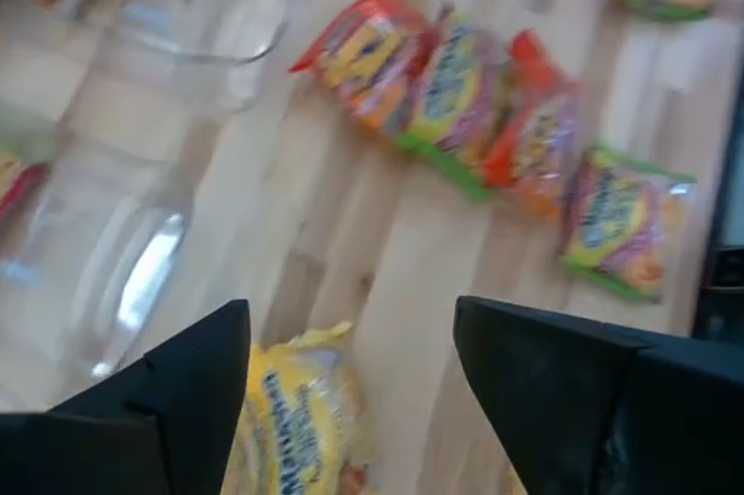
Not the length, the width: how wide is the orange packet seen at (367, 57)? (in mm) Leave out the unit.
91
Depth reading at the orange packet seen at (367, 57)? (in mm) Leave out the unit.
419
